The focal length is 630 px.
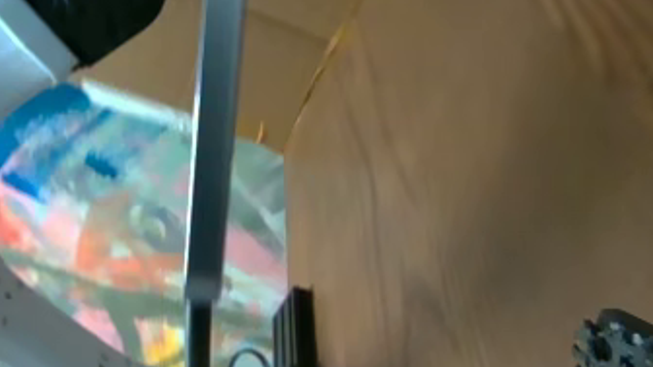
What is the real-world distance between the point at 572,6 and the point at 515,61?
2.21 inches

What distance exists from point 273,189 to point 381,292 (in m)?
0.557

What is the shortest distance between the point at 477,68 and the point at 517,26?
0.049 meters

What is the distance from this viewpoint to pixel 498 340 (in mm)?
398

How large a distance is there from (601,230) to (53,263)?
3.518ft

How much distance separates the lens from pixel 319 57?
932 millimetres

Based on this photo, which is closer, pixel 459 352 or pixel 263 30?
pixel 459 352

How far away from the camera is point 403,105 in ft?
2.060

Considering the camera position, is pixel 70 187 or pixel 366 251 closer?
pixel 366 251

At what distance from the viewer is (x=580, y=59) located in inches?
15.95

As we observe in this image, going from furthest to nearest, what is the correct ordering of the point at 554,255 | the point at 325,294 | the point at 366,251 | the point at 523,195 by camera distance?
the point at 325,294, the point at 366,251, the point at 523,195, the point at 554,255

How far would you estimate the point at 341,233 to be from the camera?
680mm

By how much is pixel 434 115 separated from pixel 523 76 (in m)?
0.116

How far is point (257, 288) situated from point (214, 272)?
44.22 inches

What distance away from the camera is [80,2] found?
0.896 ft

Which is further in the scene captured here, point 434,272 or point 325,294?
point 325,294

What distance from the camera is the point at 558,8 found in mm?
443

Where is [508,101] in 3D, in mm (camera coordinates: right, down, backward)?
(127, -58, -463)

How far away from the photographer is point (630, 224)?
33.2cm

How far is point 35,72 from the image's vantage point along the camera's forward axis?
300 mm

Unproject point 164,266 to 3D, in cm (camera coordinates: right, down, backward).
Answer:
(-31.4, 16.1, -119.7)

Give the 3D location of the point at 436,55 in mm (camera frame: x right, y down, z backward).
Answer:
(100, -120, -598)

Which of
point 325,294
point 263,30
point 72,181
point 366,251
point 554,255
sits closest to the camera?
point 554,255
